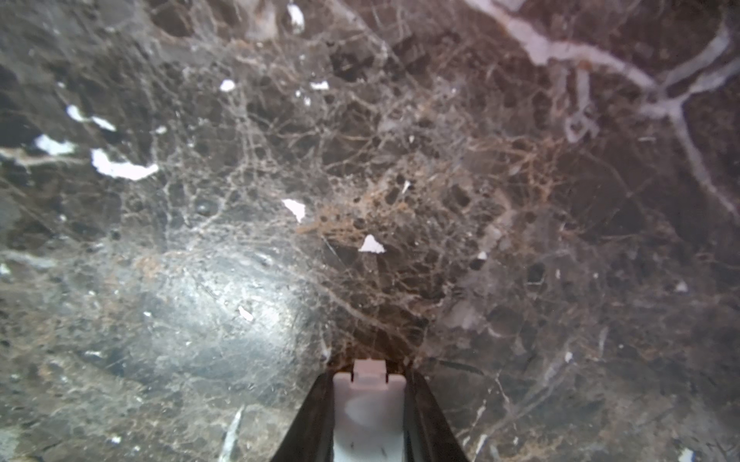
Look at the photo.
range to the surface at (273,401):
9.9 centimeters.
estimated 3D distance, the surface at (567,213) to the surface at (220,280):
12.2 centimeters.
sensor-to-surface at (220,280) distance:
9.1 centimeters.
